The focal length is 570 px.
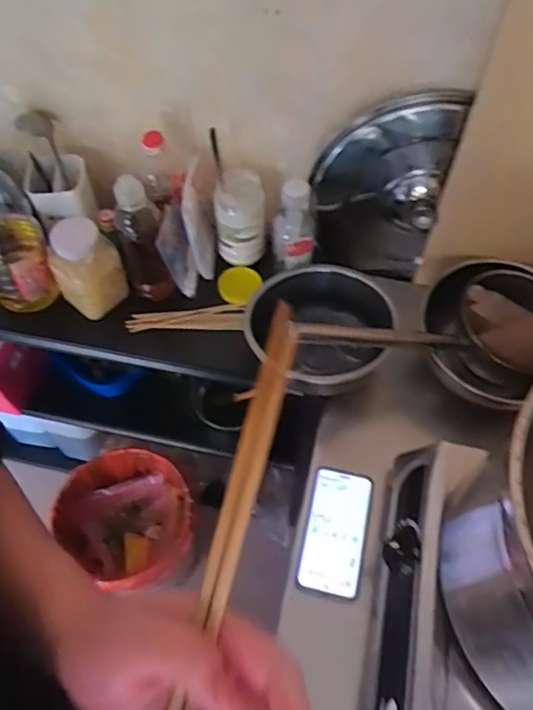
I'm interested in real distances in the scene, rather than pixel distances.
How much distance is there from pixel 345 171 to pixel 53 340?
544 millimetres

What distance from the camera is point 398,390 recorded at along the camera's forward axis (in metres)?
0.909

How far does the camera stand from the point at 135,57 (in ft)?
3.013

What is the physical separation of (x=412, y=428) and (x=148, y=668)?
0.728 metres

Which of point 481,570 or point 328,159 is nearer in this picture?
point 481,570

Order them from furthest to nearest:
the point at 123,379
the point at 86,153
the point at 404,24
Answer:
the point at 123,379, the point at 86,153, the point at 404,24

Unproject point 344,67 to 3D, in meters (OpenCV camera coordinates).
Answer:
(0.119, -0.439, 0.874)

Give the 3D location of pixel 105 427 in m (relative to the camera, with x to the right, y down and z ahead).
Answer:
(-0.357, 0.161, 1.269)

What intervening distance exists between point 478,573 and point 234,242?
2.008ft

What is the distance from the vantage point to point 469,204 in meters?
0.841

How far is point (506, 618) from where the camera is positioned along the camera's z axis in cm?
66.7

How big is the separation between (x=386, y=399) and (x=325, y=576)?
0.302m

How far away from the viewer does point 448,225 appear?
0.880m

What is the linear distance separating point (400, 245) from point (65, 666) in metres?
0.871

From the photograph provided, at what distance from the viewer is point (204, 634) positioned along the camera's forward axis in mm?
268

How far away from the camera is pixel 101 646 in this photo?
27.1 centimetres

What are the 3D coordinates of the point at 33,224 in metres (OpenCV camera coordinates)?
(-0.380, -0.213, 0.932)

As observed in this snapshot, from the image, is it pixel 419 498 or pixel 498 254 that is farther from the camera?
pixel 498 254

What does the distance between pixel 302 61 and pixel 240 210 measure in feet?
0.778

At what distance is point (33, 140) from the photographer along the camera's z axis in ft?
2.976

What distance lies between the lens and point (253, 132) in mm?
903

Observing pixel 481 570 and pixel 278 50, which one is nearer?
pixel 481 570

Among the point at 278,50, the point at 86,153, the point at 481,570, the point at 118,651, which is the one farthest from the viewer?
the point at 86,153
